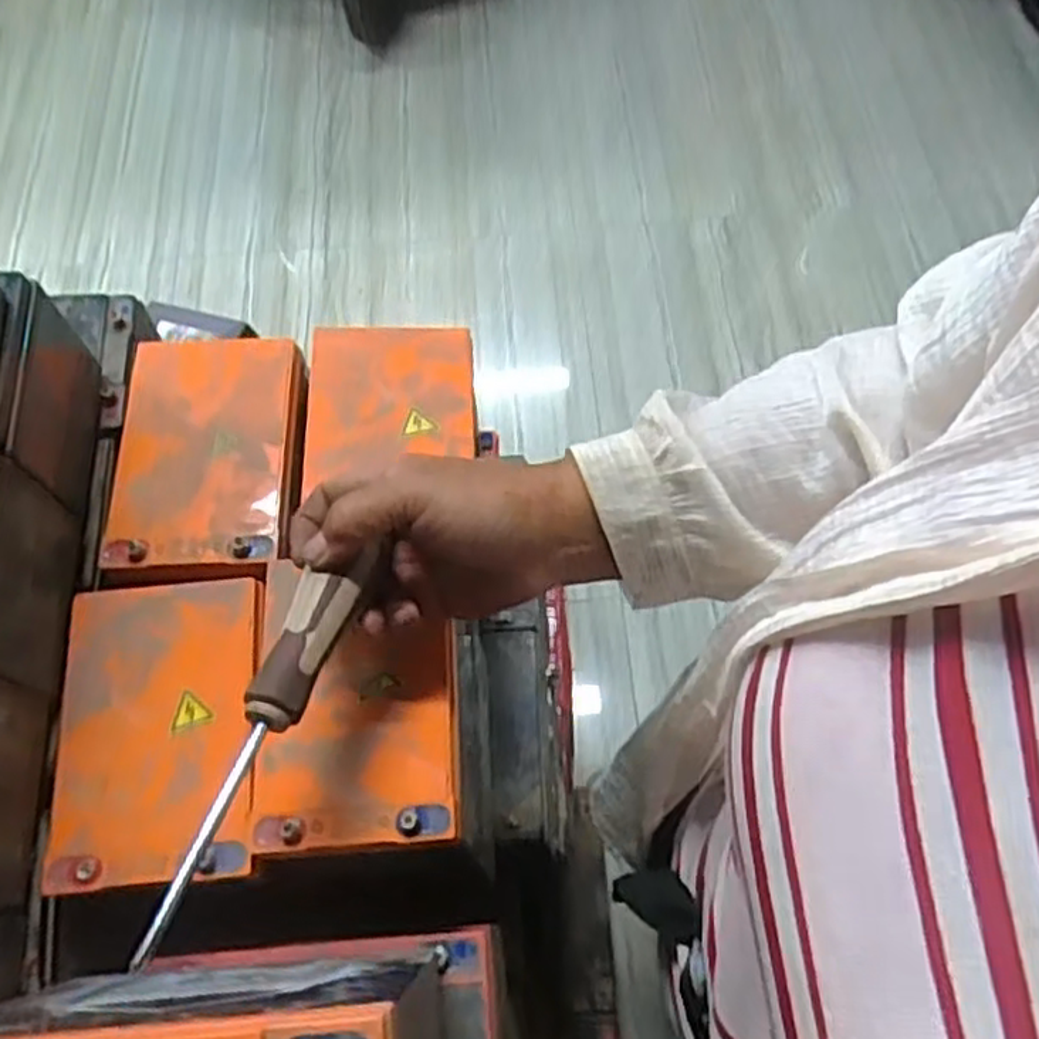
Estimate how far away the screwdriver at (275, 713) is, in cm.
38.1
